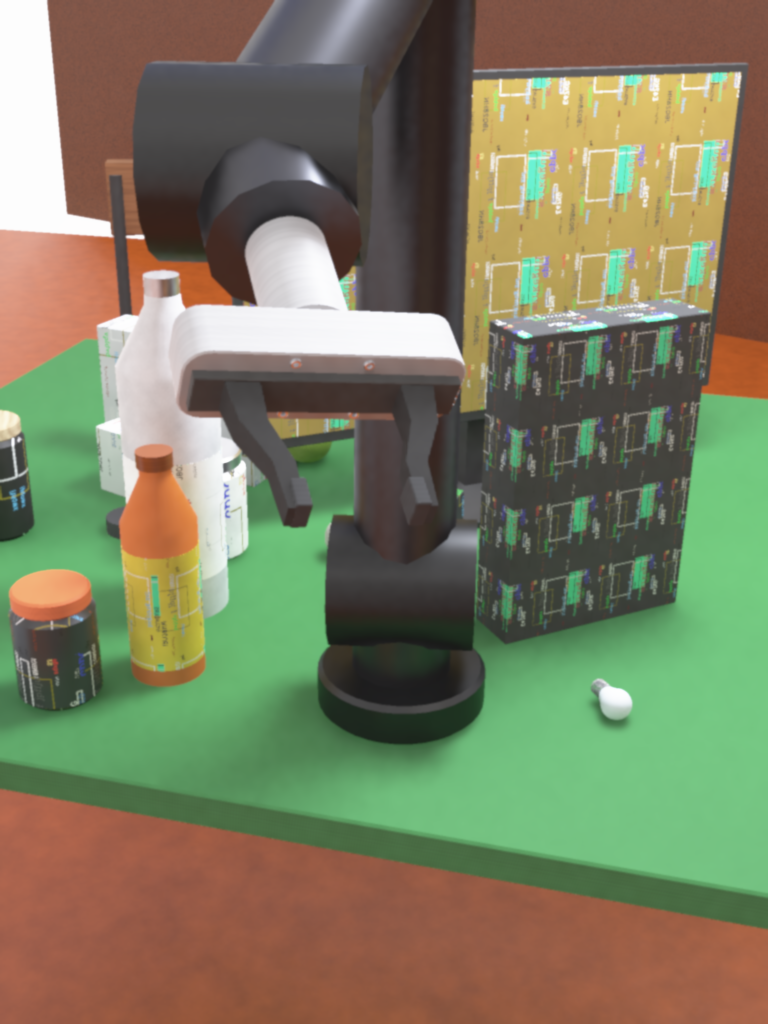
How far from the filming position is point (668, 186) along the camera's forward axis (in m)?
1.34

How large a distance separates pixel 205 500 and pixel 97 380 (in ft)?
2.43

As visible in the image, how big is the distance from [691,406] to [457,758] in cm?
38.3

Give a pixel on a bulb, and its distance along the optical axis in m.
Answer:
(612,700), 0.975 m

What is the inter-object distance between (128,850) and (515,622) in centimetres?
103.7

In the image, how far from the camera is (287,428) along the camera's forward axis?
4.150 feet

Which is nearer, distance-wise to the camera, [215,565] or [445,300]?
[445,300]

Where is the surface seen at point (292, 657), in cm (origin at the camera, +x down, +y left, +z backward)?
(12.7, 8.0, -107.0)

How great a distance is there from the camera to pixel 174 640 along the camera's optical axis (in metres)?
1.01

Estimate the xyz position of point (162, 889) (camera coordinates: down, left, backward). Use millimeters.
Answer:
(556, 326, -1809)

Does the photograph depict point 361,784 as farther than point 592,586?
No

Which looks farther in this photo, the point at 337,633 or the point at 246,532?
the point at 246,532

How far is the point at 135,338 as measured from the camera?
1.04 m

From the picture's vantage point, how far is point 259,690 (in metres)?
1.02

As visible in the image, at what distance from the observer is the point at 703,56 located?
13.931ft

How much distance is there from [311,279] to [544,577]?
1.858 ft

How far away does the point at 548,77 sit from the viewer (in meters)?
1.24

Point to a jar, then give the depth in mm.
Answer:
(55, 640), 958 mm

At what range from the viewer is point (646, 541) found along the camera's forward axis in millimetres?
1122
